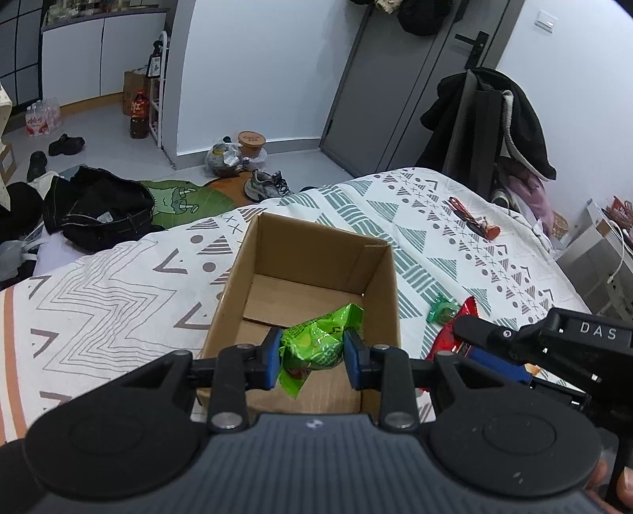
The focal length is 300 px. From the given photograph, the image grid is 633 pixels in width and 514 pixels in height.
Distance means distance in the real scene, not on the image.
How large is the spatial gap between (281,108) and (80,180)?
105.5cm

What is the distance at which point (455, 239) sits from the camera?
1.855ft

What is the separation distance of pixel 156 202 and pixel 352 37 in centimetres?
131.4

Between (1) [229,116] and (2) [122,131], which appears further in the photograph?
(2) [122,131]

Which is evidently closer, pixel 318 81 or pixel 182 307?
pixel 182 307

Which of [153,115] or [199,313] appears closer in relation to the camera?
[199,313]

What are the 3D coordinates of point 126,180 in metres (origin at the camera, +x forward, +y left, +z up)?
(0.862, 0.664, 0.293)

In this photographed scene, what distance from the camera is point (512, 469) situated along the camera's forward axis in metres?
0.037

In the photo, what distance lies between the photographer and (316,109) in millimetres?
1532

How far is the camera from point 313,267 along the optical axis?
1.159 ft

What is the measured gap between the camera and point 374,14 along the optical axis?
112.8 centimetres

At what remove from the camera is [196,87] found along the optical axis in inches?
40.18

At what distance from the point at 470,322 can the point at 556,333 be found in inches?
2.34

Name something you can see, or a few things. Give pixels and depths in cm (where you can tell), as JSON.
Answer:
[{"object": "red candy", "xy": [445, 337]}, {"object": "open cardboard box", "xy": [380, 277], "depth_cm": 31.9}, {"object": "bright green snack packet", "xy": [317, 346], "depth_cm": 13.5}, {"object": "dark green candy", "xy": [443, 312], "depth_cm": 39.0}]

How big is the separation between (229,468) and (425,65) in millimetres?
1521

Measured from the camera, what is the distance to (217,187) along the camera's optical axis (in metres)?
1.209

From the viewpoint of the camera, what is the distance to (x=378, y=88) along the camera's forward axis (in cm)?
132.4

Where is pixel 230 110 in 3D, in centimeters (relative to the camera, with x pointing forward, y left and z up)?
(121.2, 38.8, 72.1)
